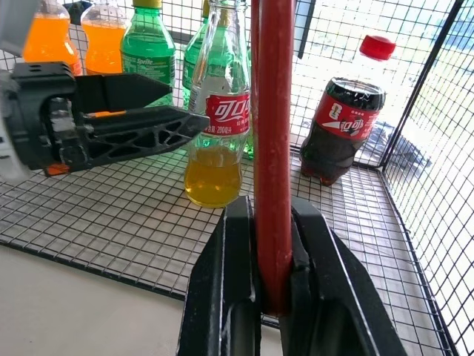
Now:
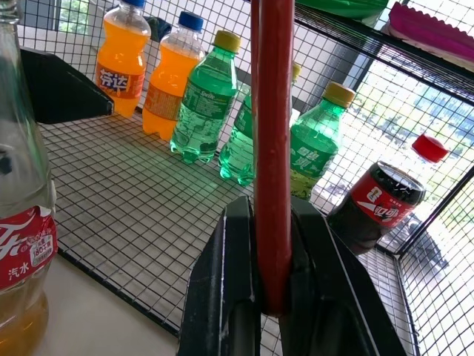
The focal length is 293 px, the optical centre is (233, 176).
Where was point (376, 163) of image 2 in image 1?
[331, 80]
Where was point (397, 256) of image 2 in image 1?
[380, 169]
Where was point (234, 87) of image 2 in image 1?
[170, 47]
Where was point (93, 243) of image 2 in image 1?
[68, 236]
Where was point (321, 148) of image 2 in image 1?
hidden
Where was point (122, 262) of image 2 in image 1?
[102, 246]
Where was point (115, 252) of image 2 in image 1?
[93, 238]
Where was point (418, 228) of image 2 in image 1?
[392, 134]
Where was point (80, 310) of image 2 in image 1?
[68, 299]
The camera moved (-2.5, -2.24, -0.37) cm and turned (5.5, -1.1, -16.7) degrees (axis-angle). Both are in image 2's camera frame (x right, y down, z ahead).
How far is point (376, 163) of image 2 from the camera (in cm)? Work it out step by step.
In image 1: (331, 80)
Lens distortion: small
Without the rotation = (331, 80) rotated by (-5.5, 1.1, 16.7) degrees = (354, 142)
Parallax in x = 354 − 376 = -22 px
Pixels from centre = 354 − 233 = 121 px
Depth = (focal length × move right − pixels from centre × move ahead) ÷ parallax = (293 × (-2.5) − 121 × (-0.37)) ÷ (-22) = (-732.5 − (-44.77)) ÷ (-22) = -687.73 ÷ (-22) = 31.3 cm
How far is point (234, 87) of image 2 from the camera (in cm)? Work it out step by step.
In image 1: (170, 47)
Lens distortion: small
Without the rotation = (170, 47) rotated by (-5.5, 1.1, 16.7) degrees = (212, 68)
Parallax in x = 212 − 234 = -22 px
Pixels from centre = 212 − 233 = -21 px
Depth = (focal length × move right − pixels from centre × move ahead) ÷ parallax = (293 × (-2.5) − (-21) × (-0.37)) ÷ (-22) = (-732.5 − 7.77) ÷ (-22) = -740.27 ÷ (-22) = 33.6 cm
